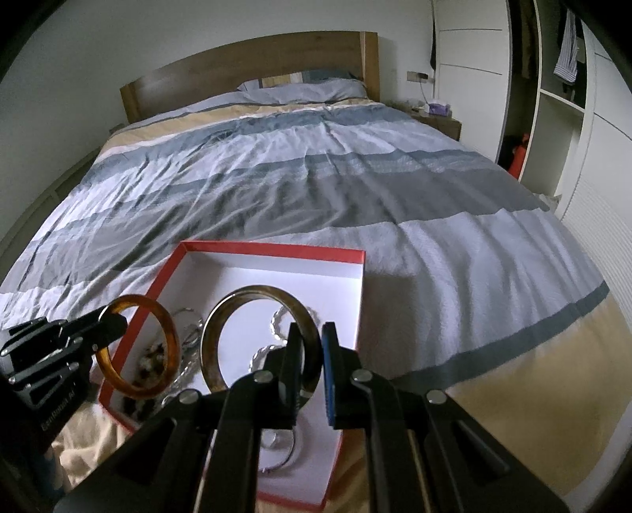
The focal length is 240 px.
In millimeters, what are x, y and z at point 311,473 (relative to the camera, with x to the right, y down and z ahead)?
(-1, 146, 124)

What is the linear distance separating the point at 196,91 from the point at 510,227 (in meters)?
1.788

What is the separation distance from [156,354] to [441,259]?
0.309m

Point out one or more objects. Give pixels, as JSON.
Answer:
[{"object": "olive bangle", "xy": [213, 355]}]

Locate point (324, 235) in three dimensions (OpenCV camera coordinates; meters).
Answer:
(0.014, -0.035, 0.278)

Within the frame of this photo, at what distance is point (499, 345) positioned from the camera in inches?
6.28

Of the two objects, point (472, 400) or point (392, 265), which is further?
point (392, 265)

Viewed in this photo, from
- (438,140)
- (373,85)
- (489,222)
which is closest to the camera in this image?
(489,222)

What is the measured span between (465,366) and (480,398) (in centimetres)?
3.1

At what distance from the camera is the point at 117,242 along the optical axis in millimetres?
329

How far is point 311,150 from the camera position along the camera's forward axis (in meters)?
0.503

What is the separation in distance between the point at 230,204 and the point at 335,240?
19.5 cm

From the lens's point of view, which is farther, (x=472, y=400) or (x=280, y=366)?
(x=472, y=400)

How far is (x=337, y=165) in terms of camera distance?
43.1 cm

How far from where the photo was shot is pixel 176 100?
118.3 centimetres

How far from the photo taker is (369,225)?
288 millimetres

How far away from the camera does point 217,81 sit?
115.4cm

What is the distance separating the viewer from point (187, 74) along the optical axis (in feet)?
3.525
